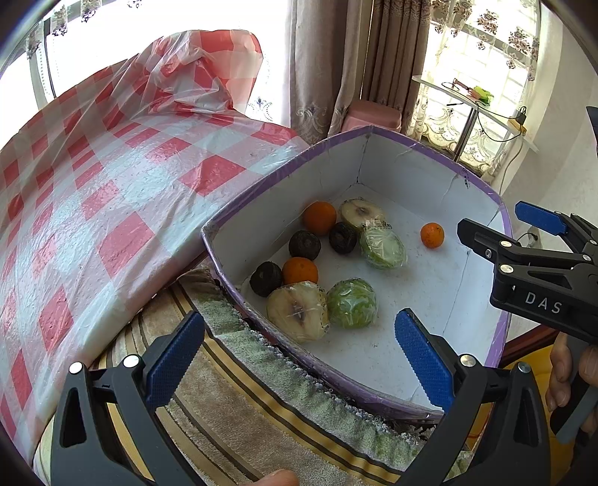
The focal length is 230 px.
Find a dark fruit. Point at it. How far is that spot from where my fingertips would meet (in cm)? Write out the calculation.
Where the fingertips would meet: at (299, 308), depth ≈ 13.1 cm
Dark fruit: at (266, 279), depth ≈ 24.3 cm
Forward = object depth − fingertip depth = 24.3 − 13.1 = 11.2 cm
Right of the fingertips ≈ -3.6 cm
Down from the fingertips ≈ -0.1 cm
Total distance = √(forward² + right² + down²) = √(11.2² + (-3.6)² + (-0.1)²) = 11.8 cm
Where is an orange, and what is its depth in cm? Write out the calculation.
Position in the image: (318, 217)
Edge pixels: (306, 208), (332, 226)
Size in the image = √((332 − 306)² + (226 − 208)²) = 32 px
True size ≈ 4.1 cm
Depth = focal length × true size / size in the image = 230 × 4.1 / 32 = 29.5 cm
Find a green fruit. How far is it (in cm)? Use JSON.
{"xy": [351, 303], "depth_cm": 22.4}
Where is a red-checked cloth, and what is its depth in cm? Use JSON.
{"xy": [113, 181], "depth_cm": 21.8}
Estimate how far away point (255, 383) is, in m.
0.115
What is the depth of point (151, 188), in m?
0.205
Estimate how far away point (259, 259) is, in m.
0.272
